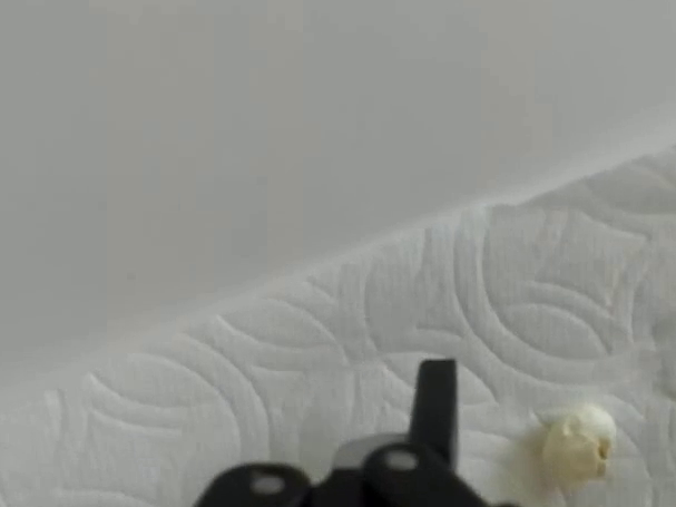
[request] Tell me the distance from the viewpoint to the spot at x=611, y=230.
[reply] Around 16.4 centimetres
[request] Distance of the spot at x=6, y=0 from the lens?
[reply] Around 16.6 centimetres
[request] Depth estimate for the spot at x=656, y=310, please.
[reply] Around 16.7 centimetres
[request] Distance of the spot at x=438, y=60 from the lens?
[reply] Around 16.3 centimetres
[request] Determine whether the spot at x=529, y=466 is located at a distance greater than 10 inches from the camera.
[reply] No
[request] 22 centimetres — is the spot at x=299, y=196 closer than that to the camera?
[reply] Yes
